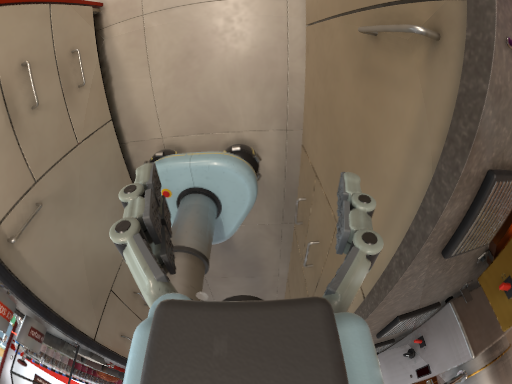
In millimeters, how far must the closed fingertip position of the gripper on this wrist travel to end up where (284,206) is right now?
1157

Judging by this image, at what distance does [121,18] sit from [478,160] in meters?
1.19

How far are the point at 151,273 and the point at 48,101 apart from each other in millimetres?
794

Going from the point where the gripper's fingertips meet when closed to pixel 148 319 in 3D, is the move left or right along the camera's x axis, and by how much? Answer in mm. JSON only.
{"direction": "left", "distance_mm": 27}

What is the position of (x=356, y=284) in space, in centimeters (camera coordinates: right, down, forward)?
(4.0, 3.7, 7.8)

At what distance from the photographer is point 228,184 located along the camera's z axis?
874 mm

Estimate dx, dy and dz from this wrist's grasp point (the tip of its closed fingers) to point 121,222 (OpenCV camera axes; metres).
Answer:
(-0.055, 0.017, -0.061)

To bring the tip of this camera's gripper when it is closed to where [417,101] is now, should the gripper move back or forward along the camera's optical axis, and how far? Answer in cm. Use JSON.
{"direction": "forward", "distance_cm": 7.2}

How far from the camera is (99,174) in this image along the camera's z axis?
0.77m

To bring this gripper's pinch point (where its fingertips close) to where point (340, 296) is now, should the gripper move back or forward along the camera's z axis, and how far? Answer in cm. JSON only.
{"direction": "back", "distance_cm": 7.4}

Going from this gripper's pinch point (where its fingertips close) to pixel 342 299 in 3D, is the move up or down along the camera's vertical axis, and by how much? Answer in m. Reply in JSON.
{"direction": "down", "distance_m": 0.043}

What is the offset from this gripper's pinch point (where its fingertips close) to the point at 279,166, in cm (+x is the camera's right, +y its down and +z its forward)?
(12.2, -12.5, 98.3)

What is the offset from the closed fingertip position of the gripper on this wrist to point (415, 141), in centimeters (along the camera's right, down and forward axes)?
(21.0, -6.2, 9.0)

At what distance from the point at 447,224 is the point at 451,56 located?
0.18m

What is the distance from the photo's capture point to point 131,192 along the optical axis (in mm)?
104

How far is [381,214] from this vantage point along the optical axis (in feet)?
1.10

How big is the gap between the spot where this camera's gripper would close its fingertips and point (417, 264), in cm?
24.6

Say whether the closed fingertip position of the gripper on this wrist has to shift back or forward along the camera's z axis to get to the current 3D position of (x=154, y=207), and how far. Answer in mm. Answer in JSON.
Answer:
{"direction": "back", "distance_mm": 40}

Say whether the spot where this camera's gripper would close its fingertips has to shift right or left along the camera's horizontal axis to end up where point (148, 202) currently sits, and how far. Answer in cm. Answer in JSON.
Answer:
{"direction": "left", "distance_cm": 4.7}

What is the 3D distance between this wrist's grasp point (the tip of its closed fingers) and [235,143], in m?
0.93
